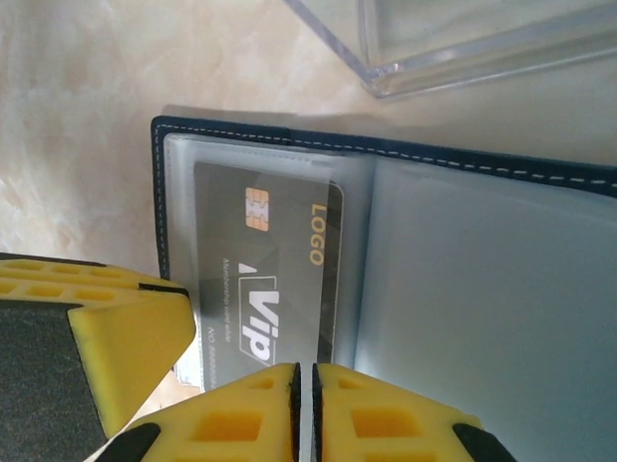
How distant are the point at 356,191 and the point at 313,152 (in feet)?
0.046

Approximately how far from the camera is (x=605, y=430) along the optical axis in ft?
0.245

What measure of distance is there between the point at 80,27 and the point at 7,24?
69 mm

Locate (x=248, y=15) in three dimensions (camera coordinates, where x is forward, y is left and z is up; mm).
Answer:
(109, 17, 60)

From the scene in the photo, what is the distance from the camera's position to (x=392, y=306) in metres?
0.092

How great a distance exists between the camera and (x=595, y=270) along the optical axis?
68 mm

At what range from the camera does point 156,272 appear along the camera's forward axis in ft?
0.535

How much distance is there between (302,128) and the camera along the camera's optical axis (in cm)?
10.7

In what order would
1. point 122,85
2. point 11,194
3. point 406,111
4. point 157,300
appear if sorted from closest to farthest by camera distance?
point 406,111 < point 157,300 < point 122,85 < point 11,194

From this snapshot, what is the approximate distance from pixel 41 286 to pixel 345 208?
84 mm

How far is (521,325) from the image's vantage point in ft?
0.249

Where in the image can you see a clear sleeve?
(265, 260)

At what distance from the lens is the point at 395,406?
0.230 ft

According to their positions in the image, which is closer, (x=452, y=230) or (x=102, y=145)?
(x=452, y=230)

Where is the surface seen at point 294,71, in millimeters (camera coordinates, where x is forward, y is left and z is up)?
(105, 4, 43)

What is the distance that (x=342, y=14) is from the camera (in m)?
0.094

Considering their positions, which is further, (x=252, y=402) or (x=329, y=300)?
(x=329, y=300)

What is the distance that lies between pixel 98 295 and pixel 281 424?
72 millimetres
